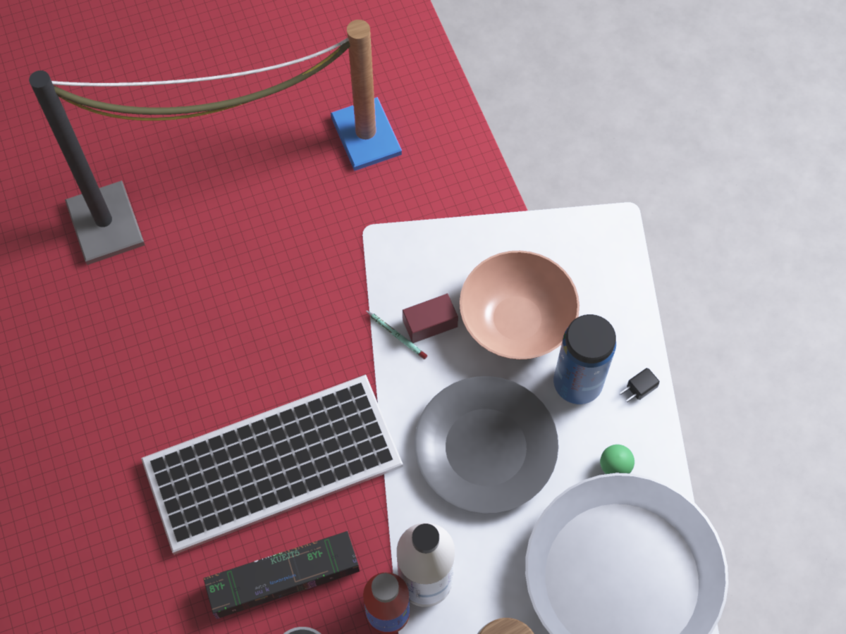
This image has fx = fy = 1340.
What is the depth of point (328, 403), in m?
1.704
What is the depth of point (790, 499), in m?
2.540
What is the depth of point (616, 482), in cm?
164.3
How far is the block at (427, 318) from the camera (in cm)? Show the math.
Actual span ≈ 6.8 cm
Edge pixels: (405, 327), (454, 309)
Span in the image = √((454 - 405)² + (327 - 309)²) = 52 px
Depth = focal length · actual span / span in the image = 1340 · 6.8 / 52 = 175.2 cm
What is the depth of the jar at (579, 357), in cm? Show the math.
Actual span ≈ 6.3 cm
Edge pixels: (560, 351), (609, 367)
Span in the image = √((609 - 560)² + (367 - 351)²) = 52 px
Depth = focal length · actual span / span in the image = 1340 · 6.3 / 52 = 162.3 cm
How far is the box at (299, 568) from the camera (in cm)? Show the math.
Actual span ≈ 17.9 cm
Edge pixels: (208, 598), (353, 551)
Span in the image = √((353 - 208)² + (598 - 551)²) = 152 px
Depth = focal length · actual span / span in the image = 1340 · 17.9 / 152 = 157.8 cm
